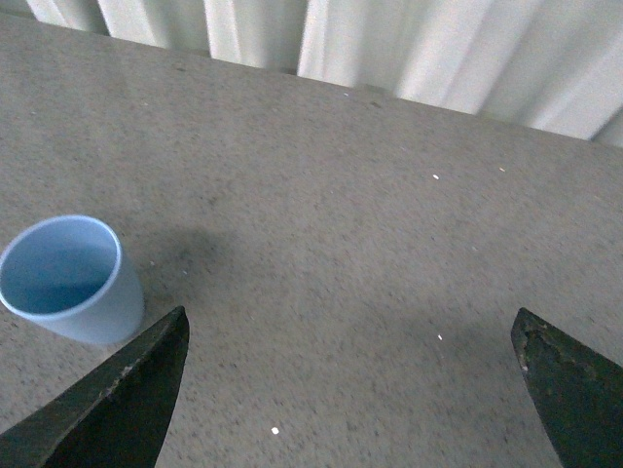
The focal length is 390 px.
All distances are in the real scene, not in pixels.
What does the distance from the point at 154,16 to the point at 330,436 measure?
0.575 m

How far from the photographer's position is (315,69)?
1.815 ft

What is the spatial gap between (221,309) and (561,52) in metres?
0.472

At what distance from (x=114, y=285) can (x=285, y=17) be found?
16.34 inches

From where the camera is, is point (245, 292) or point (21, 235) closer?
point (21, 235)

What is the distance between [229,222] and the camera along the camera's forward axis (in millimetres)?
419

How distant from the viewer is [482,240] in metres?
0.428

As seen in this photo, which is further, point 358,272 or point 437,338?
point 358,272

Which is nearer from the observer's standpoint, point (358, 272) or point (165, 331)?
point (165, 331)

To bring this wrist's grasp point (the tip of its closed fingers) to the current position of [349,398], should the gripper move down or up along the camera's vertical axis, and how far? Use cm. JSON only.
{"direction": "down", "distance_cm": 11.1}

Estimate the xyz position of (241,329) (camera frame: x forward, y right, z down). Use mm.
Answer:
(353, -63, 81)

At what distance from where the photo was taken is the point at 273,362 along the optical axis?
0.338 meters

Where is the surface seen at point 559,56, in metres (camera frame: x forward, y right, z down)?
(0.445, 0.287, -0.212)

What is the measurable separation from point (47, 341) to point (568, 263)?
51.9 centimetres

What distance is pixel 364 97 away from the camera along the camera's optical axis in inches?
21.90

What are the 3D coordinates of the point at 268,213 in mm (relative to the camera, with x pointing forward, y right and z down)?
(429, -47, -29)

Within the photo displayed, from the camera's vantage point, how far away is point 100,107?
0.510 meters

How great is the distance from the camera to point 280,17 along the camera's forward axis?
1.633 feet

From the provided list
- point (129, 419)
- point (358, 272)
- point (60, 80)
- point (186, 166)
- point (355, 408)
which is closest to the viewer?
point (129, 419)

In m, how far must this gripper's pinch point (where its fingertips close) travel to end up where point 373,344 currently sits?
0.265

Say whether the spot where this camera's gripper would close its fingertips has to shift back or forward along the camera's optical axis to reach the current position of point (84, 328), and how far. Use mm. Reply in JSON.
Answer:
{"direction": "forward", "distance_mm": 155}

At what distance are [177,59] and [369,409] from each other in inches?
21.45

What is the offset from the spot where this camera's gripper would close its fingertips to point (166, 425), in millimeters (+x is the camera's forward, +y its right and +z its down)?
(-14, -42, 21)

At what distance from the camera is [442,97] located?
0.524 meters

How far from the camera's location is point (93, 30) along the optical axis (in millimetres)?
596

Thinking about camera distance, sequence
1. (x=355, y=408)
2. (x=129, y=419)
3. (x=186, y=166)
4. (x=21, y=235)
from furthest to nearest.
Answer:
(x=186, y=166) → (x=355, y=408) → (x=21, y=235) → (x=129, y=419)

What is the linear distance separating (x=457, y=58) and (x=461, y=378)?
0.373m
